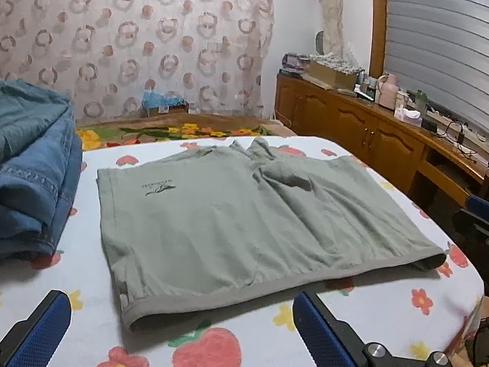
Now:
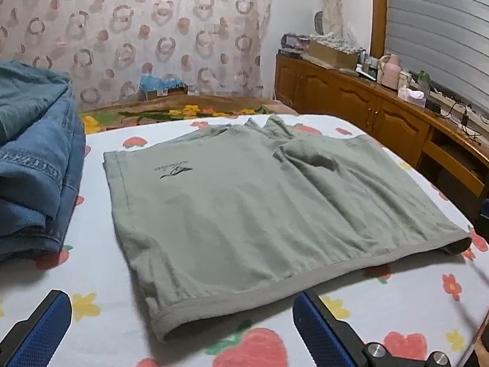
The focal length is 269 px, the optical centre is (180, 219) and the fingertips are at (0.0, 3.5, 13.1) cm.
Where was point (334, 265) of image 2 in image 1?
[294, 277]
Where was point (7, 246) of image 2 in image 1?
[7, 247]
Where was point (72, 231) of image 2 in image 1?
[65, 238]
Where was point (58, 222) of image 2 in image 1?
[52, 229]
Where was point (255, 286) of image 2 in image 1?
[216, 291]
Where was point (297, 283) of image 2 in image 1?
[256, 290]
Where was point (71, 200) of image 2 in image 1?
[65, 211]
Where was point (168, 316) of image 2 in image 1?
[134, 309]
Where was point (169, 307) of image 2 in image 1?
[135, 301]
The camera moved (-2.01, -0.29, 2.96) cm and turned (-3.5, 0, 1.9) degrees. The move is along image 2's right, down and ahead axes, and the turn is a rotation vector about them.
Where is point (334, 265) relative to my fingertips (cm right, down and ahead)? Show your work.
In image 1: (294, 277)
Lens distortion: too large to triangulate
Depth ≈ 17.2 cm
Right of the camera ≈ 11.3 cm
Down from the camera ≈ 3.4 cm
Offset = (right, down, depth) − fingertips = (11.3, 3.4, 17.2) − (0.0, 3.5, 13.1) = (11.3, -0.1, 4.1) cm
Between the fingers? no
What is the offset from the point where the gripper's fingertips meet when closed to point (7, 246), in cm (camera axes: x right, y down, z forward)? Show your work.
In image 1: (7, 247)
Lens distortion: too large to triangulate
Depth ≈ 16.9 cm
Right of the camera ≈ -12.9 cm
Down from the camera ≈ 2.0 cm
Offset = (right, down, depth) − fingertips = (-12.9, 2.0, 16.9) − (0.0, 3.5, 13.1) = (-12.9, -1.5, 3.8) cm
Between the fingers? no
